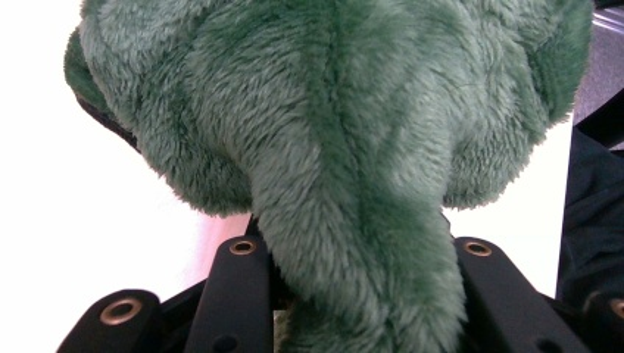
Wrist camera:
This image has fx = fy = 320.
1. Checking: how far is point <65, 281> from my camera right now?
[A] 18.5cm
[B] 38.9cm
[A]
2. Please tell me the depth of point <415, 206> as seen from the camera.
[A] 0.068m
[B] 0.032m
[A]
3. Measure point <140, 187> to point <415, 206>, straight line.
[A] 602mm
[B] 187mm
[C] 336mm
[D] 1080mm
[B]
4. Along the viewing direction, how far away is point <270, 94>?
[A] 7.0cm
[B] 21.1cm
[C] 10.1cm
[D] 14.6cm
[A]
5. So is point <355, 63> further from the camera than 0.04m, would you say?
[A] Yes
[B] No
[A]
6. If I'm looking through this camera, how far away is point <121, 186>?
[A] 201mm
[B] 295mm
[A]
